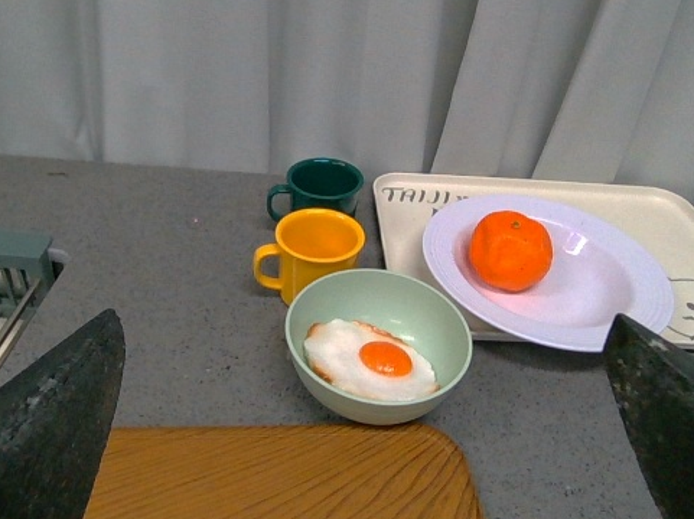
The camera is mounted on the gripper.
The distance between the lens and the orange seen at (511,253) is five hundred twelve millimetres.
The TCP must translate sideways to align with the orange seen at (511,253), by one hundred seventy-three millimetres right.
